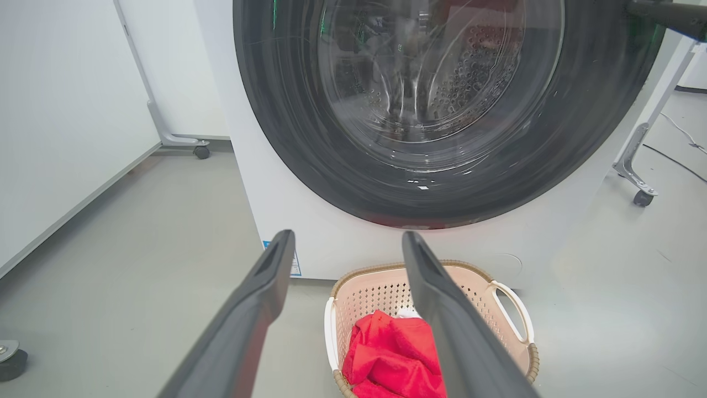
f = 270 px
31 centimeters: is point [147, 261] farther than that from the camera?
Yes.
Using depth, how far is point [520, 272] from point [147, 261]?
85.6 centimeters
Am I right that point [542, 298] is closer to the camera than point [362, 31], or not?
No.
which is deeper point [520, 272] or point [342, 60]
Probably point [520, 272].
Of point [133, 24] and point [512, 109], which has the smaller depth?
Should be point [512, 109].
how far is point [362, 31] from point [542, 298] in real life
Best guess: 63.5 centimeters.
